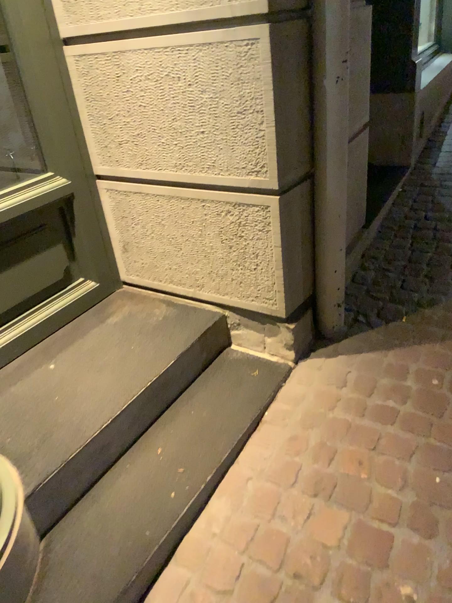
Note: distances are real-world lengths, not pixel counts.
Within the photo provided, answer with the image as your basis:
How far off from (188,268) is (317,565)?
1111mm

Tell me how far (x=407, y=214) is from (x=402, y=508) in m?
1.80

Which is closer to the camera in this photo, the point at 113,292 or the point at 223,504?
the point at 223,504

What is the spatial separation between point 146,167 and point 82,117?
0.32 m

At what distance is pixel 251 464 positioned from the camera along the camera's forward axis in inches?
60.3

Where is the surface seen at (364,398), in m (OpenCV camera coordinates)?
(0.48, 0.35, 1.69)

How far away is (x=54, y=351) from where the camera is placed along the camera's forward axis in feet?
6.00

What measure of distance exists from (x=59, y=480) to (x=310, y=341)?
1.02 meters

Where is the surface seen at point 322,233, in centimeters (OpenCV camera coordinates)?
(34, -22, 174)

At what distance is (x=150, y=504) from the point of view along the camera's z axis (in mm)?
1386

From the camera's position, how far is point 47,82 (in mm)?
1710

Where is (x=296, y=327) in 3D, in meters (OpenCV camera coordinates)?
(0.27, 0.12, 1.87)

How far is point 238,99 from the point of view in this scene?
1.48 meters

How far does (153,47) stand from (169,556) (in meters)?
1.50

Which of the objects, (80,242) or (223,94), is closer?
(223,94)

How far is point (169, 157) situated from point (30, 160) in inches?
40.0

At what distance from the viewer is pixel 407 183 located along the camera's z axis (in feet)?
10.00

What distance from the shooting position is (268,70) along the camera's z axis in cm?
139

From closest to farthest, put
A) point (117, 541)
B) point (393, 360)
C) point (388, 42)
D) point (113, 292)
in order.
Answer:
point (117, 541) < point (393, 360) < point (113, 292) < point (388, 42)

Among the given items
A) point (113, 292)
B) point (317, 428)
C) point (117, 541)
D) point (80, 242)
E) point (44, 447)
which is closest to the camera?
point (117, 541)

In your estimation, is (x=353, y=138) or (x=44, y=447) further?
(x=353, y=138)

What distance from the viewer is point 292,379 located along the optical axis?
1817 mm

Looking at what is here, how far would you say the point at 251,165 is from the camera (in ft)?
5.12
